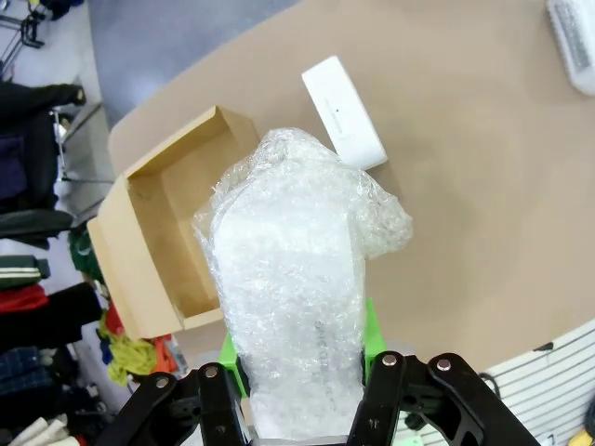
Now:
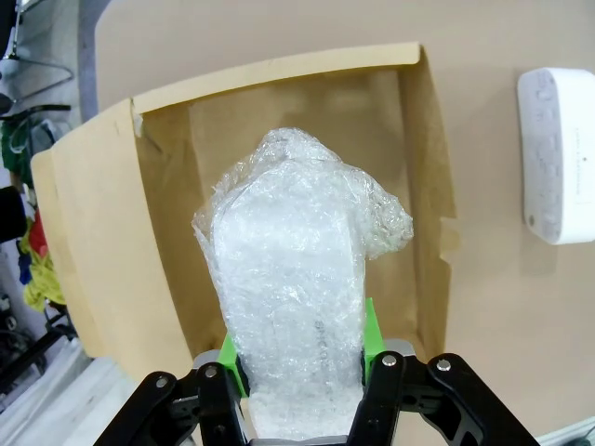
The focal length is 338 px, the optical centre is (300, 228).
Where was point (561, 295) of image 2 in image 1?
[424, 215]
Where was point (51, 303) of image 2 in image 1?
[133, 377]
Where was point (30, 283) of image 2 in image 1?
[112, 362]
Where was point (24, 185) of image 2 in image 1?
[96, 281]
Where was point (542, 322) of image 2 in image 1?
[417, 242]
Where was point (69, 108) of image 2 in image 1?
hidden
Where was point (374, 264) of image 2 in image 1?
hidden
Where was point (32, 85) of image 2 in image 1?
[86, 201]
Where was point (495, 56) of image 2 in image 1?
[298, 83]
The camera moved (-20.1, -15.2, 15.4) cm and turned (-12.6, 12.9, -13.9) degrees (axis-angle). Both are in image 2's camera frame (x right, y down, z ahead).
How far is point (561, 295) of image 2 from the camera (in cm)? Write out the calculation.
Match in image 1: (424, 215)
Lens distortion: too large to triangulate
Depth by eye ~ 27.6 cm
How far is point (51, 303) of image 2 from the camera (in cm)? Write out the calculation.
Match in image 1: (133, 377)
Lens distortion: too large to triangulate
Depth by eye ~ 129.4 cm
